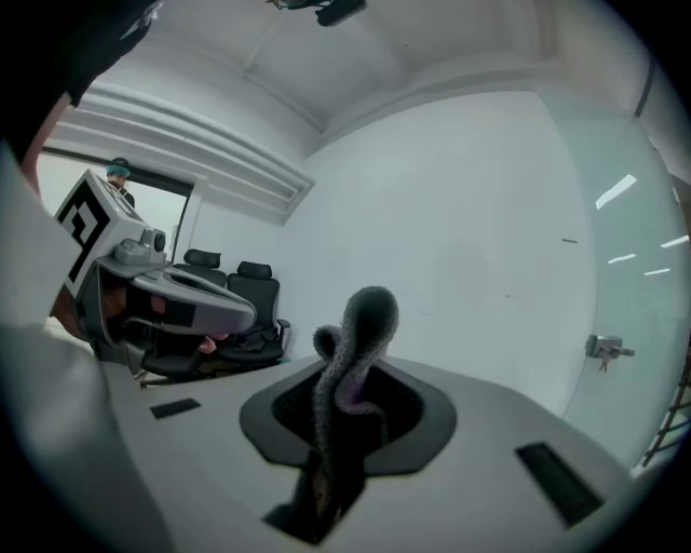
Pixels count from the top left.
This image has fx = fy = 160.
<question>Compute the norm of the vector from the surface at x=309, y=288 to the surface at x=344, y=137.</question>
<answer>59.4 inches.</answer>
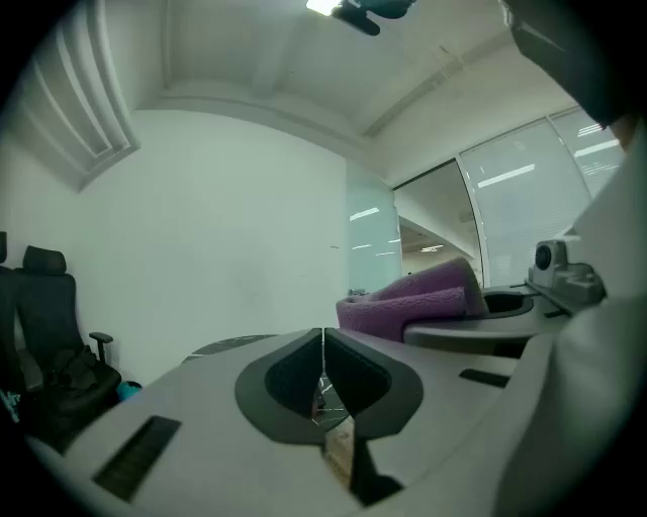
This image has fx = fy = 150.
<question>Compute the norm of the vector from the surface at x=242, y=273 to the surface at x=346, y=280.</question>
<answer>33.2 inches.</answer>
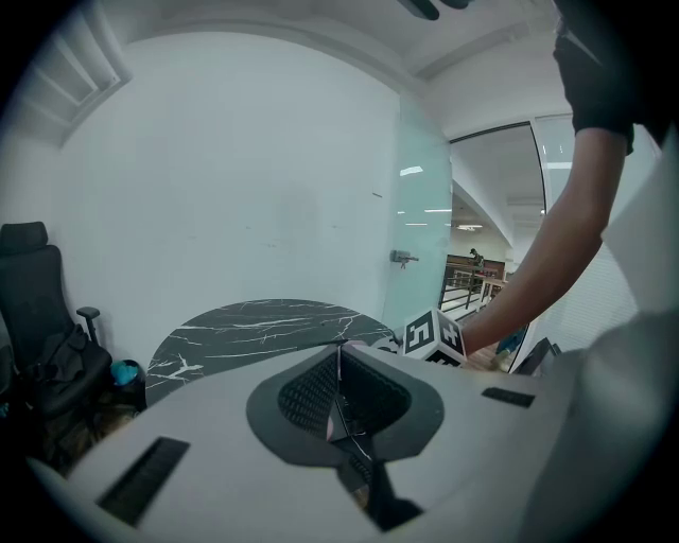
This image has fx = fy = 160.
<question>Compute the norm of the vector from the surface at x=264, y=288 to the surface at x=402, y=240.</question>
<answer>39.1 inches.</answer>
